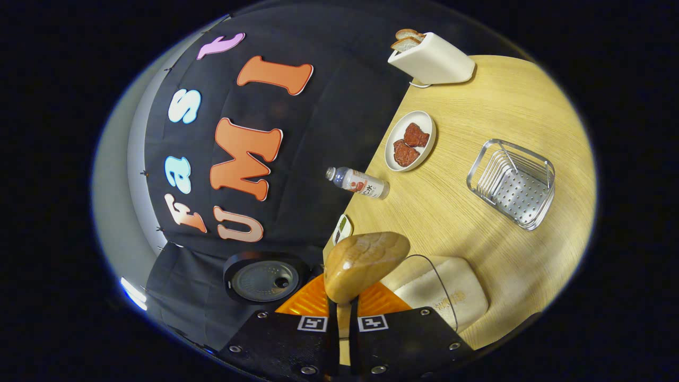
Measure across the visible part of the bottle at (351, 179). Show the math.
Actual size ≈ 19.0 cm
Edge pixels: (326, 171), (388, 192)
Size in the image = √((388 - 326)² + (192 - 171)²) = 65 px
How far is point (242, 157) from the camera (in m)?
0.62
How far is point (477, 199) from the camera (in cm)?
22.0
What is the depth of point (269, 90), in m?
0.48
